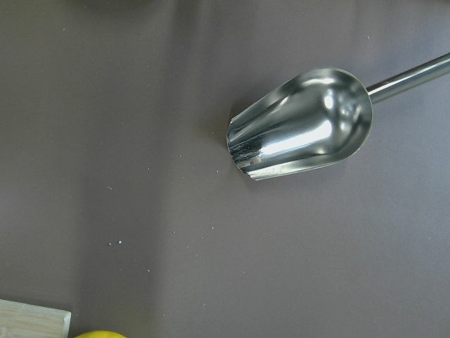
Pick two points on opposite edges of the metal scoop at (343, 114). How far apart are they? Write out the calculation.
Actual size ≈ 8.7 cm
Edge pixels: (327, 68), (356, 150)
Size in pixels = √((356 - 327)² + (150 - 68)²) = 87 px
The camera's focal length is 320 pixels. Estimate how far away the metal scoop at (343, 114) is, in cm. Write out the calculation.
Depth = focal length × actual size / size in pixels = 320 × 8.7 / 87 = 32.0 cm
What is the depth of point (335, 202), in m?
0.37
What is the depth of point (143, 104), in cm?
35.3
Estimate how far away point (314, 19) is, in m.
0.36
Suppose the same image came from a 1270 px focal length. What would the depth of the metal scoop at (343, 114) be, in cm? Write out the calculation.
Depth = focal length × actual size / size in pixels = 1270 × 8.7 / 87 = 127.0 cm
